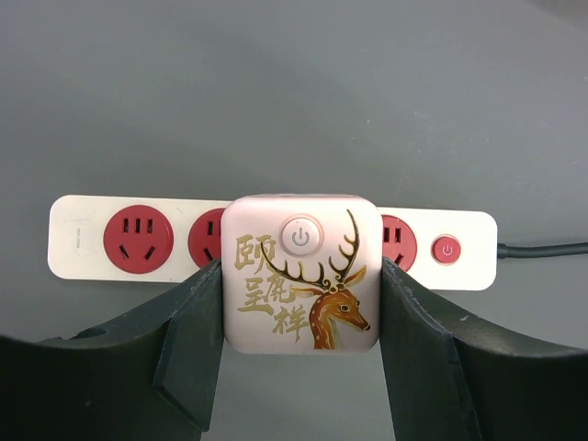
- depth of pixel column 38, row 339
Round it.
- I'd say 21 cm.
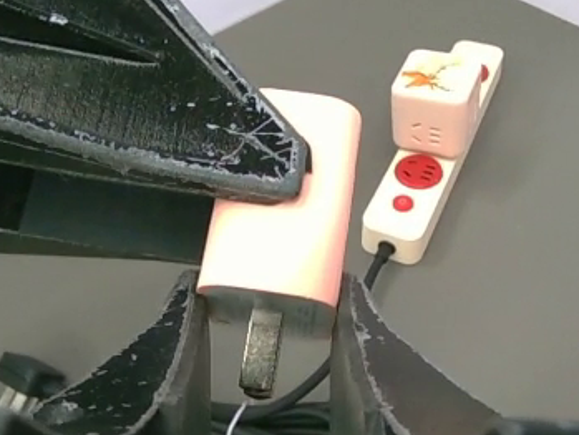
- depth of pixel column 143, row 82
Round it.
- I'd say 12 cm.
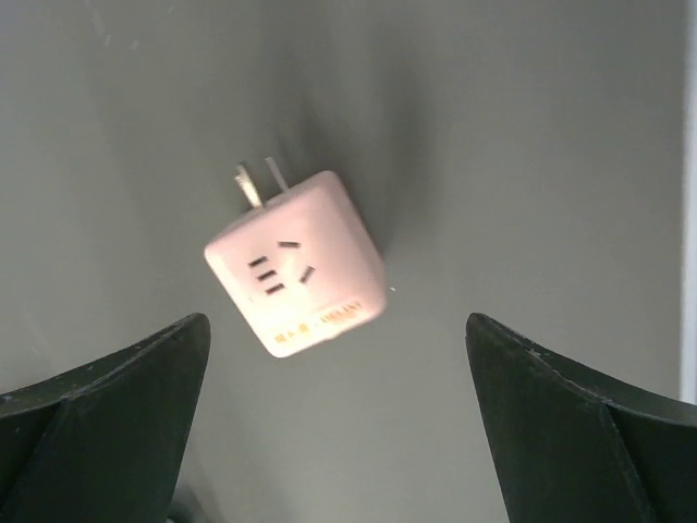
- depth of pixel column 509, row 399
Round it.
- I'd say 11 cm.
